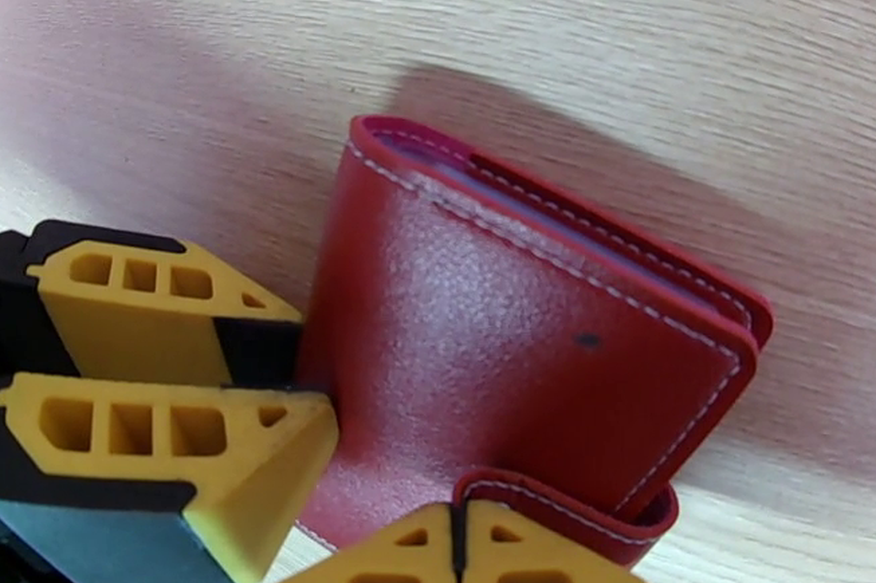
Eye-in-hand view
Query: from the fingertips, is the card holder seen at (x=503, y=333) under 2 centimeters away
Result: No
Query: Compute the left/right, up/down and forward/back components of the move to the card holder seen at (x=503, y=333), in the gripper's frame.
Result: Right: 0.5 centimeters / up: 3.7 centimeters / forward: 0.8 centimeters
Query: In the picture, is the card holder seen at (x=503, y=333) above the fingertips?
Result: Yes
